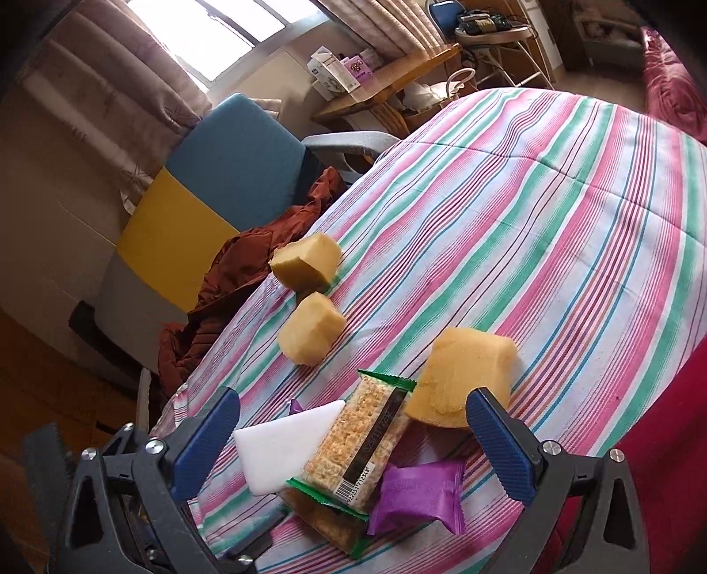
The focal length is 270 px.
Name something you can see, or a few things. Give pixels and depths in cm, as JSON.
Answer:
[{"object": "striped bed", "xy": [530, 221], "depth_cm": 20.2}]

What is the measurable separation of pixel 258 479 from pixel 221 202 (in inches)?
34.95

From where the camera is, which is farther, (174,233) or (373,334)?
(174,233)

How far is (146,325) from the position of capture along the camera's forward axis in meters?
0.879

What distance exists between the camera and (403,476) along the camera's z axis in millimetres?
148

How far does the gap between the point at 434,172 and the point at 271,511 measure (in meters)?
0.450

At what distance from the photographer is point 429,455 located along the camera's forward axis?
16.9cm

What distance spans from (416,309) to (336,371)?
9.8cm

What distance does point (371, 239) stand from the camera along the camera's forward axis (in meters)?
0.326

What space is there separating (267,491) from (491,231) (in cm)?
29.9

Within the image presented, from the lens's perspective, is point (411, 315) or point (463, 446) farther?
point (411, 315)

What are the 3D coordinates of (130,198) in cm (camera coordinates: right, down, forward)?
(-95.2, -47.4, 80.5)

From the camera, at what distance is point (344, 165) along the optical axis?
116.2 cm

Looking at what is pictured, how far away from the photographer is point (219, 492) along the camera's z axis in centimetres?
27.1

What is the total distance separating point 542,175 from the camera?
209mm

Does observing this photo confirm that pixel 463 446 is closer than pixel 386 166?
Yes

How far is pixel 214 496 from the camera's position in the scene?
10.73 inches

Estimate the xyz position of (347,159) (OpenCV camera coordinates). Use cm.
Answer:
(-2.1, -71.3, 116.3)
